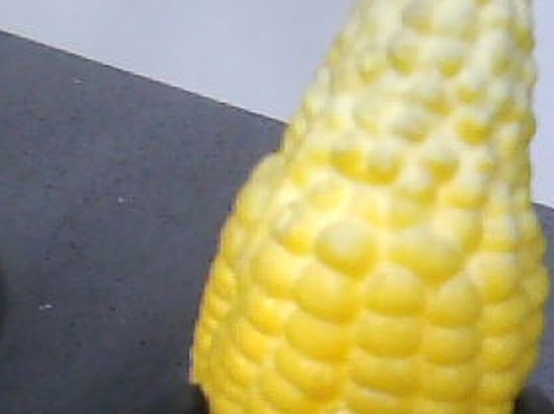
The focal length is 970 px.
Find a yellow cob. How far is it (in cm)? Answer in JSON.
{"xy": [369, 324], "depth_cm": 9.4}
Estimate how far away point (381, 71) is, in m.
0.096
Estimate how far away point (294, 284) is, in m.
0.096
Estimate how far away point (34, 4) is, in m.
0.881
